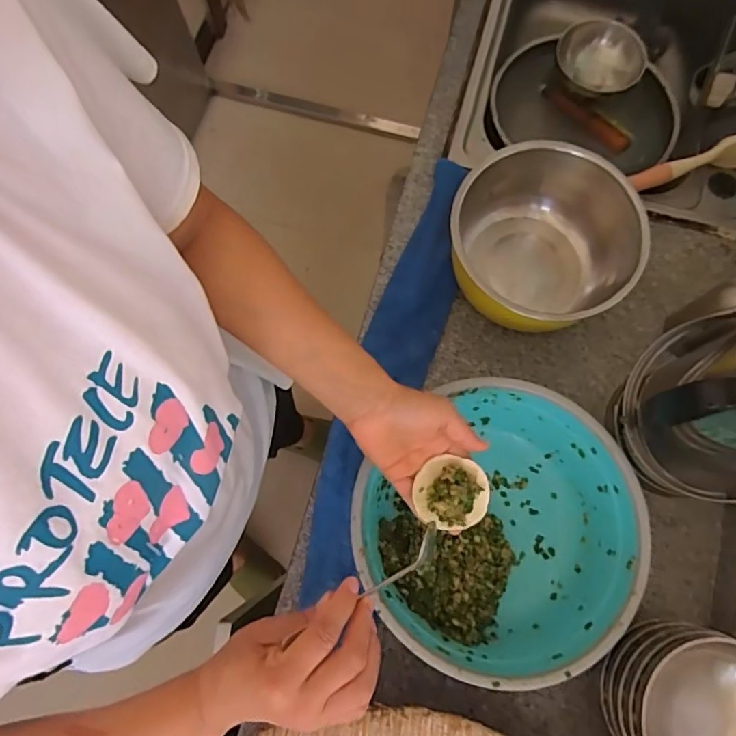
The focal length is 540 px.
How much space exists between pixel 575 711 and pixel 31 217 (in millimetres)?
683

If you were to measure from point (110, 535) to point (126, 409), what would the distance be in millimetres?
77

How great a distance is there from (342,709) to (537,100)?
3.174 feet

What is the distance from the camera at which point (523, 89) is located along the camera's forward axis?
3.127 ft

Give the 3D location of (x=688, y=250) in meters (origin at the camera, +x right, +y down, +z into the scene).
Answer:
(0.437, -0.160, 0.731)

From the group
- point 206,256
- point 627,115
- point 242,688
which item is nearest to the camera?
point 242,688

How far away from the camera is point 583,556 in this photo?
614mm

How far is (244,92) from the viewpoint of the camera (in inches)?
70.73

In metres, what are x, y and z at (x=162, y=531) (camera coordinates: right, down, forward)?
(-0.140, 0.112, 0.367)

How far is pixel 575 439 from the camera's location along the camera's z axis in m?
0.595

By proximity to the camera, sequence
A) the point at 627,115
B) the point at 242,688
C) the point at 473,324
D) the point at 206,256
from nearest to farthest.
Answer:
the point at 242,688 → the point at 206,256 → the point at 473,324 → the point at 627,115

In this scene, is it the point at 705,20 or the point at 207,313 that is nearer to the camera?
the point at 207,313

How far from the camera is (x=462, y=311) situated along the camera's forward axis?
712 millimetres

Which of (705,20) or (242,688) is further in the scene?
(705,20)

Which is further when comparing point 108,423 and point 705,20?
point 705,20

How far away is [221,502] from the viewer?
454 mm

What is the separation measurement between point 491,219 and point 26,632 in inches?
26.73

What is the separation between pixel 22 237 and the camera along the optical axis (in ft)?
0.767

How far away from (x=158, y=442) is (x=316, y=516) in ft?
1.157

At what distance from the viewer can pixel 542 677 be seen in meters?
0.507

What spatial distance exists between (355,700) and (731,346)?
426mm

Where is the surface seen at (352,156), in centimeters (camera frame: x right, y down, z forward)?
(-4.8, -68.6, 173.7)

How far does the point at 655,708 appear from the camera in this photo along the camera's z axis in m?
0.497
